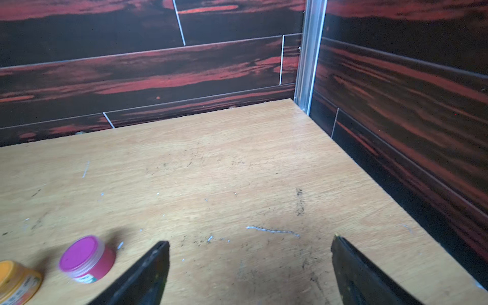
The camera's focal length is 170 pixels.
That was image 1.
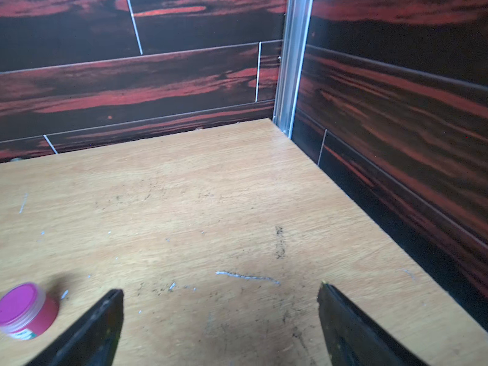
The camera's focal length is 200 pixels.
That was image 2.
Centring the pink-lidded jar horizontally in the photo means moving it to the right.
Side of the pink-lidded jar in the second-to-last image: left.
